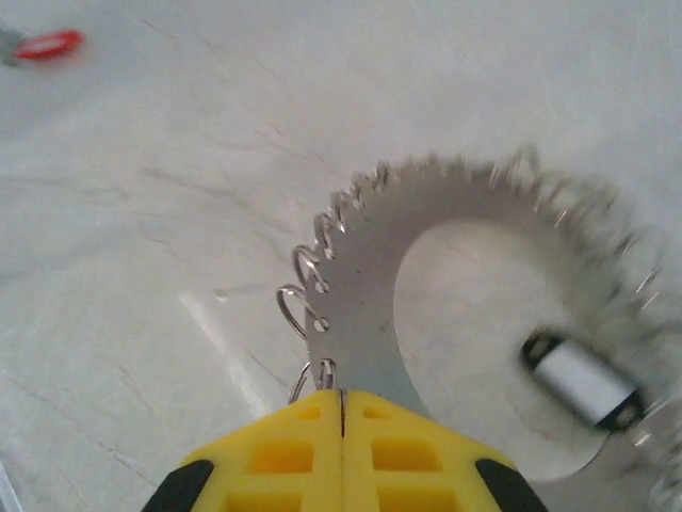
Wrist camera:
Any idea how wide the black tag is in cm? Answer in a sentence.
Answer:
The true width of the black tag is 2.4cm.
